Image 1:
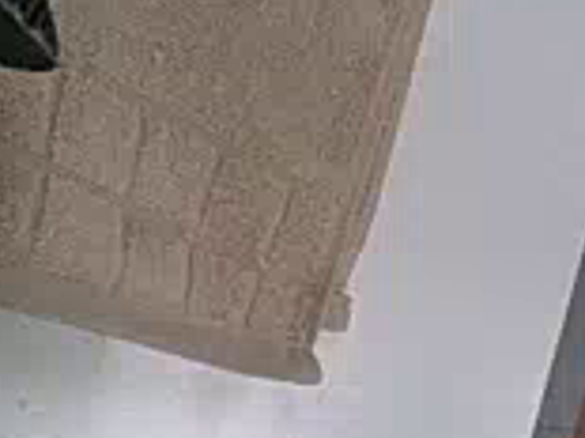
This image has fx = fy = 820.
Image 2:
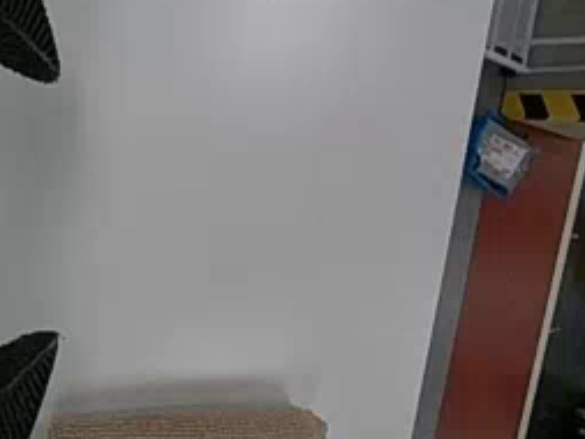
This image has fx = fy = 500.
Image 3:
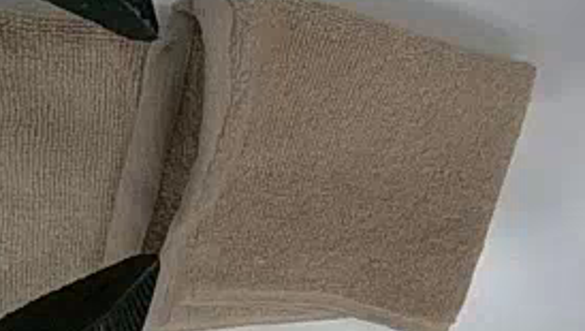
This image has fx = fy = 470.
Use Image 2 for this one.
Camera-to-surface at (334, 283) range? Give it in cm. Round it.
approximately 35 cm

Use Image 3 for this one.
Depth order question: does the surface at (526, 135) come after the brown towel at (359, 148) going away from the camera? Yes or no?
yes

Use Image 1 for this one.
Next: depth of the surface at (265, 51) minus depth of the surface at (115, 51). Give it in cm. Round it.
approximately 4 cm

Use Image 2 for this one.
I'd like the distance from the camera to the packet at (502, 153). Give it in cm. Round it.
approximately 184 cm

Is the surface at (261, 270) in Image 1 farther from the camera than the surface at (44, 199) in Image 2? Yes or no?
yes

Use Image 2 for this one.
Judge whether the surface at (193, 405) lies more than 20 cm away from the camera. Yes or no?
yes

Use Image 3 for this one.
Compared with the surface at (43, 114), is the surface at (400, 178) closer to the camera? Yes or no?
no

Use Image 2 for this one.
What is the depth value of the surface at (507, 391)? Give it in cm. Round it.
approximately 255 cm

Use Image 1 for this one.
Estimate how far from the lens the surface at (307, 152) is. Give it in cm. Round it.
approximately 28 cm

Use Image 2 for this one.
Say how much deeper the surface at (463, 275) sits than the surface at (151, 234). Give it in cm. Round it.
approximately 180 cm

